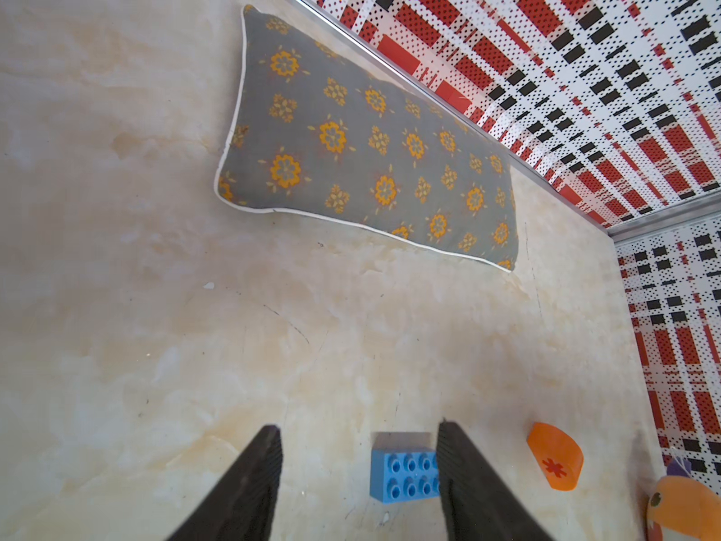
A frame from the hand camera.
nearer item, the spot at (356, 77) vs the spot at (472, 468)	the spot at (472, 468)
camera distance difference the spot at (700, 175) vs the spot at (126, 34)	0.35 m
the spot at (98, 520) depth value	0.16 m
the spot at (255, 393) to the spot at (356, 77) dist	0.27 m
